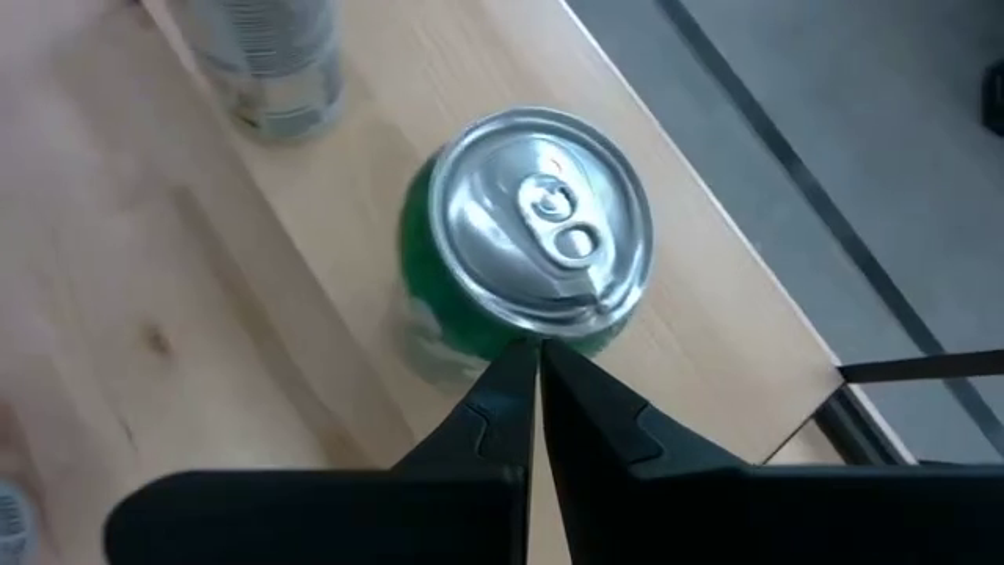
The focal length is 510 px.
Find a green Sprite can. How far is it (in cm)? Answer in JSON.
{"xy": [524, 234], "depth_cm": 11.1}
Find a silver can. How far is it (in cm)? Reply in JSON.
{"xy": [262, 41], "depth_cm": 17.0}
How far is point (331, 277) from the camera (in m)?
0.222
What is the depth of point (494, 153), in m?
0.115
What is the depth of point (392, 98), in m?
0.252
